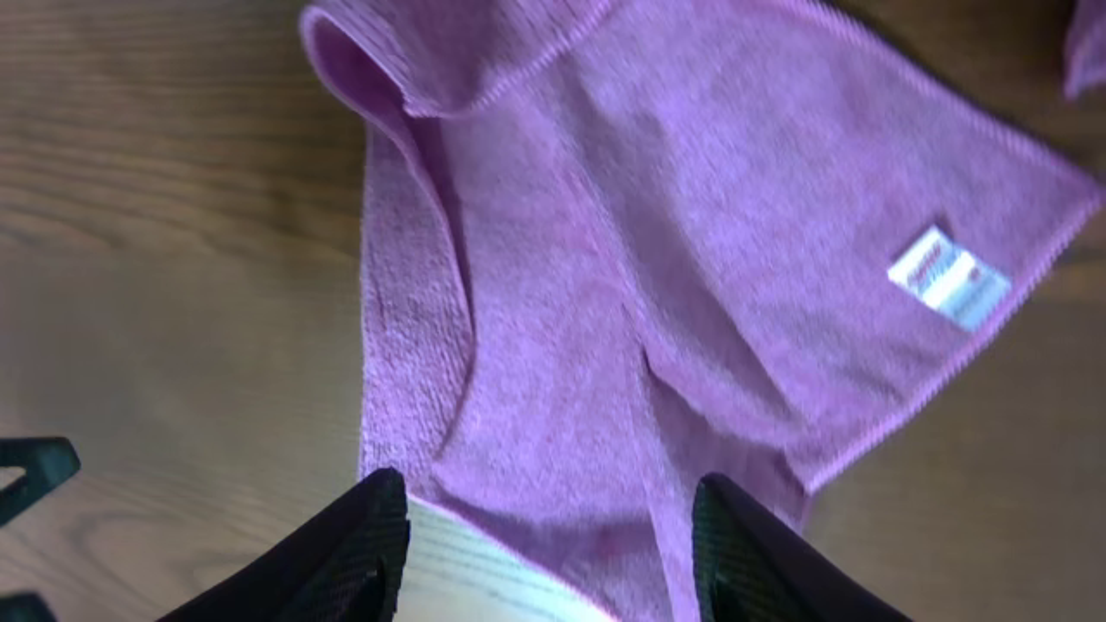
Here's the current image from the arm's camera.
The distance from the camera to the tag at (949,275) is 19.2 cm.
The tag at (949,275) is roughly 2.2 cm across.
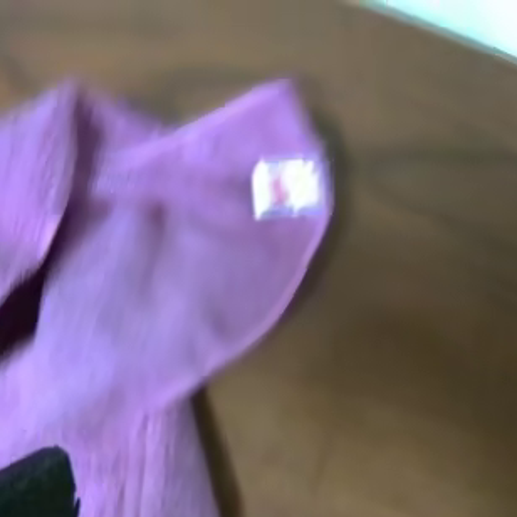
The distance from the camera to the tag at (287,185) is 26.8 cm.
